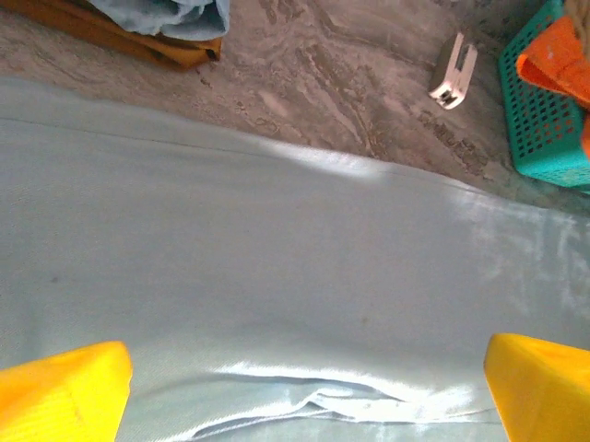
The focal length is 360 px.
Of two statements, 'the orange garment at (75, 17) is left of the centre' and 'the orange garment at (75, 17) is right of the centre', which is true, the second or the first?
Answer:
the first
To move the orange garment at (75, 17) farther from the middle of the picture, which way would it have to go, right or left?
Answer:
left
